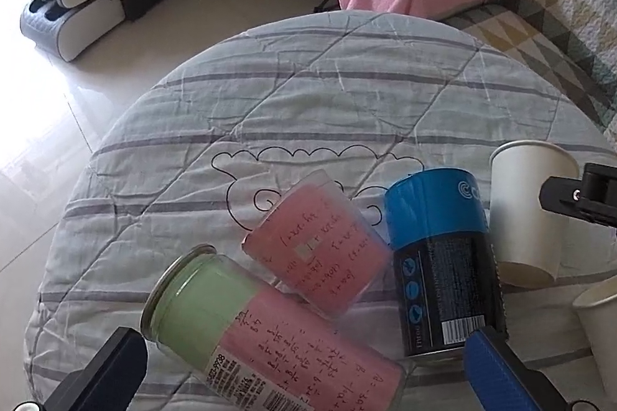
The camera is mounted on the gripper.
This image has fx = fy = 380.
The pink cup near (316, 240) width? Roughly 0.066 m.
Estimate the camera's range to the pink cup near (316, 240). I'd estimate 0.204 m.
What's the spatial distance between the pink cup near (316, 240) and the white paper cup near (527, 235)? ~0.136 m
